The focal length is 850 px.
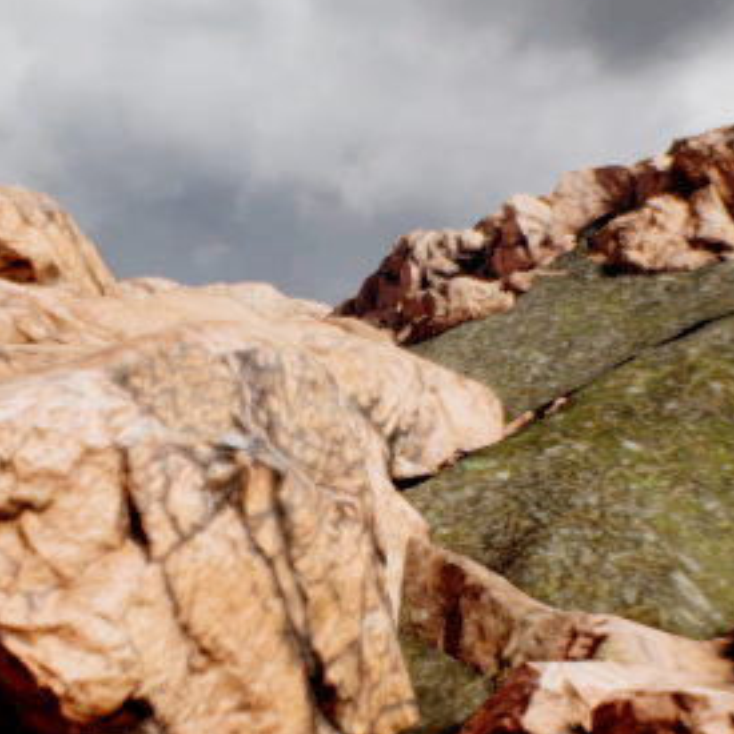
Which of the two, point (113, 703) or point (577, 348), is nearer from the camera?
point (113, 703)

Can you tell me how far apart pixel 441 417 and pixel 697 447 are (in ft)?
45.9

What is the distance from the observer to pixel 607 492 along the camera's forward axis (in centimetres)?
4332

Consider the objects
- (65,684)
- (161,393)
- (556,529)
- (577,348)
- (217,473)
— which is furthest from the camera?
(577,348)

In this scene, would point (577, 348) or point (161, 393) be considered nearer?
point (161, 393)

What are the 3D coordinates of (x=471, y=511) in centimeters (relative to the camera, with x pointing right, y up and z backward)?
(513, -763, -4462)

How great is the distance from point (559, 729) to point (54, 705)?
14.3 meters

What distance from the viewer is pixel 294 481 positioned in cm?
2666

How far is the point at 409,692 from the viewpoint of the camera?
1199 inches

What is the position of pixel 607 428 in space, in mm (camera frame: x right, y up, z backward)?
(13319, -3803, -50881)

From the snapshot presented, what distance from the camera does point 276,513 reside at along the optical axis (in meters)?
26.1

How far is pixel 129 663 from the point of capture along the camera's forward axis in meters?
21.1

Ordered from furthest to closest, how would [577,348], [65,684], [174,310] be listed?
[577,348] → [174,310] → [65,684]

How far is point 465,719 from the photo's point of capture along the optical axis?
3007 centimetres

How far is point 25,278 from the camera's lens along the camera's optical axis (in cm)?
4641

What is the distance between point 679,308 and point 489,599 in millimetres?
52419

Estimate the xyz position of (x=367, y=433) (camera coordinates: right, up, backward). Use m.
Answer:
(-0.21, -3.73, -45.46)

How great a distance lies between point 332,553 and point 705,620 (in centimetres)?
1638

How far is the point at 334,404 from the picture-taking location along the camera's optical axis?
105ft

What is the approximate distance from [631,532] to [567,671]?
1459 cm

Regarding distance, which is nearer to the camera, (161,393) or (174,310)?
(161,393)

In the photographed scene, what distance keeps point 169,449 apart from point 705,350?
44279 mm

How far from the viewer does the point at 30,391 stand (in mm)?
23842
